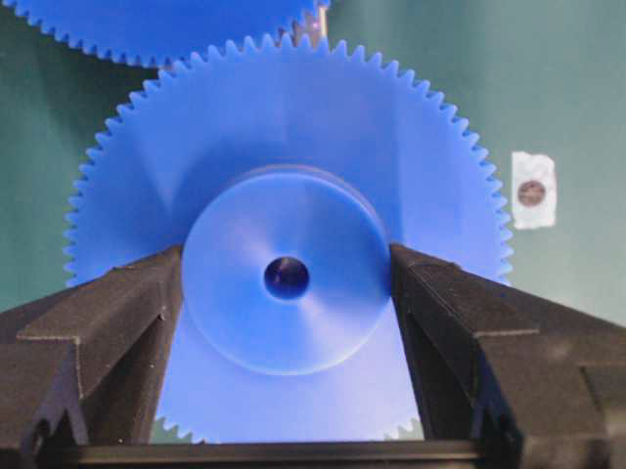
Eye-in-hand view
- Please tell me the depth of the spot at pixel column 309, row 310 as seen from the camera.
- approx. 0.147 metres
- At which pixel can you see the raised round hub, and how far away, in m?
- column 287, row 279, 0.151 metres
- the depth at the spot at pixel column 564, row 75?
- approx. 0.245 metres
